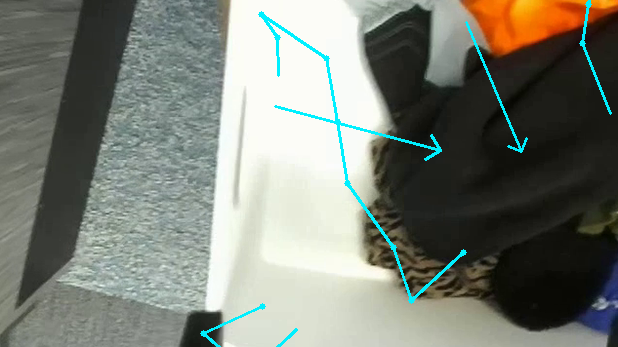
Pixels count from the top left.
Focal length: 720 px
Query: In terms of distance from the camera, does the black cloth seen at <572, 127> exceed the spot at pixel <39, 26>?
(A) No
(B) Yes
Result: A
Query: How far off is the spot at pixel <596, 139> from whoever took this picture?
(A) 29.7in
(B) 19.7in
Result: B
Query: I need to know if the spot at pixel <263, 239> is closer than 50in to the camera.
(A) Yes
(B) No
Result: A
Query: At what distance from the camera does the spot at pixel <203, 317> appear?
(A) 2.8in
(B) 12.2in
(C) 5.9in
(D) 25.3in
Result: C
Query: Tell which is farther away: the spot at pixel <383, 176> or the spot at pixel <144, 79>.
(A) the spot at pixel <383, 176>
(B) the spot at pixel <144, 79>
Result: B
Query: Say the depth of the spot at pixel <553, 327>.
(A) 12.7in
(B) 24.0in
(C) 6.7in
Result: B
